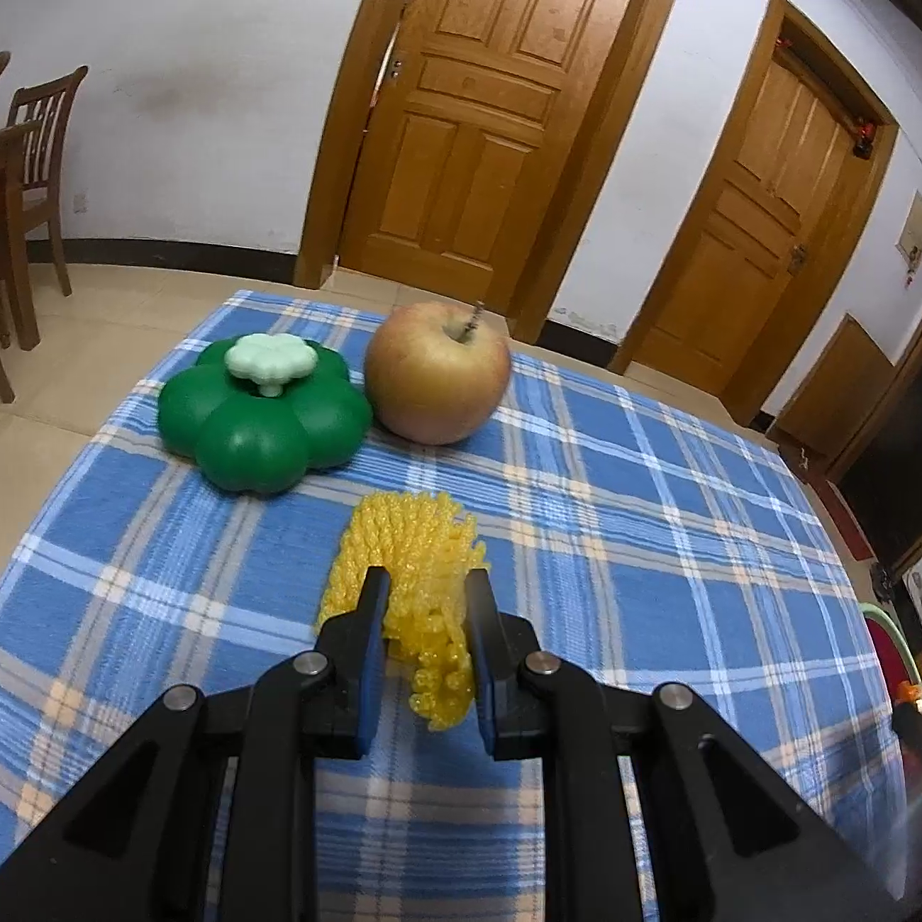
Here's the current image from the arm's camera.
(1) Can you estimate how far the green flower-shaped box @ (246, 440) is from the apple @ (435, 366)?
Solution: 8.1 cm
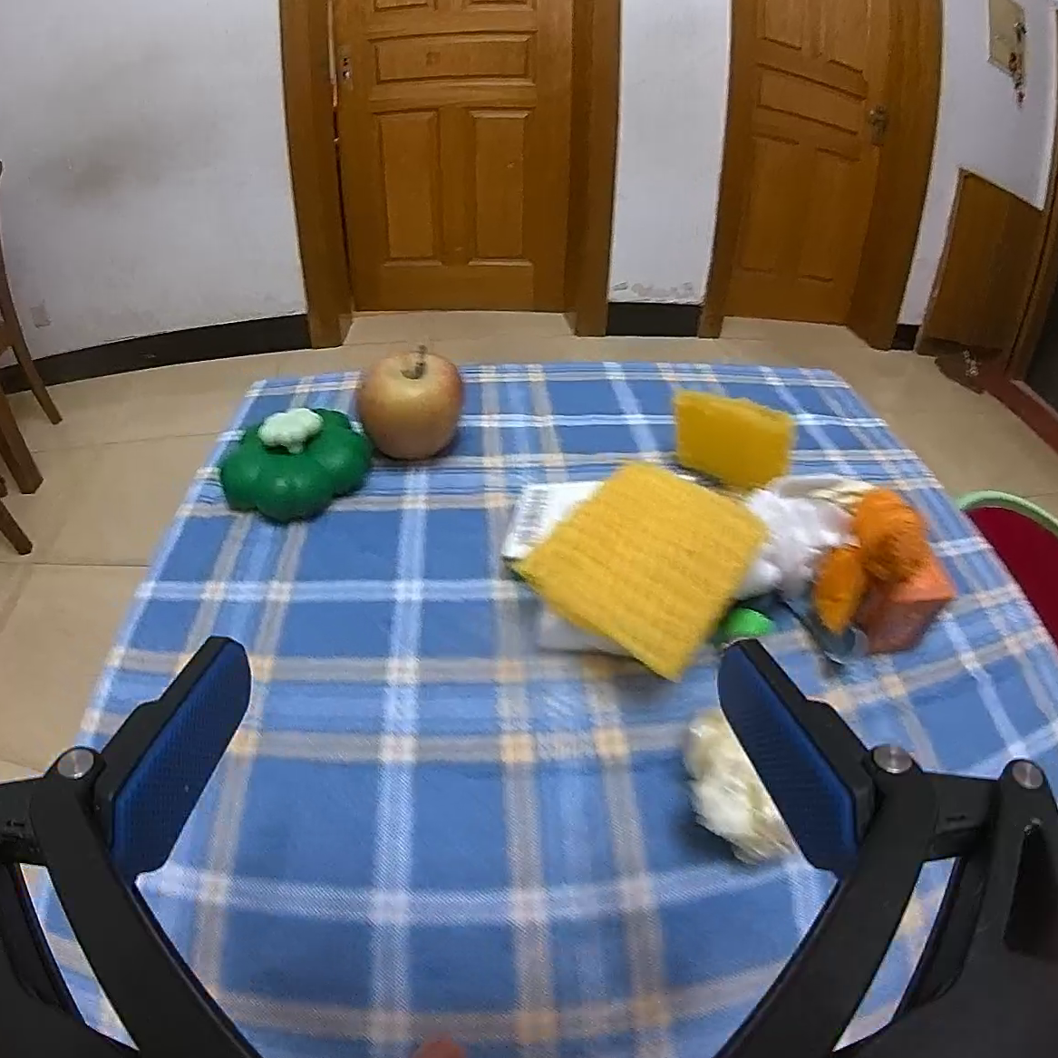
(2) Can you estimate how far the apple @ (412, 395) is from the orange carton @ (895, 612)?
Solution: 28.5 cm
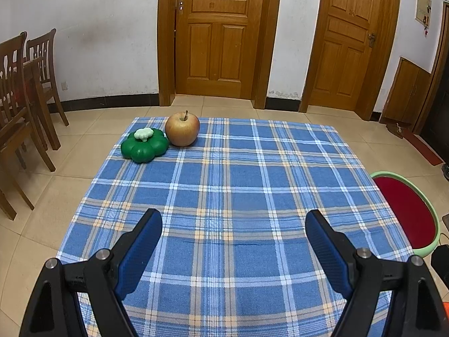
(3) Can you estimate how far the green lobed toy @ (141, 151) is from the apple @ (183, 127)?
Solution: 8.9 cm
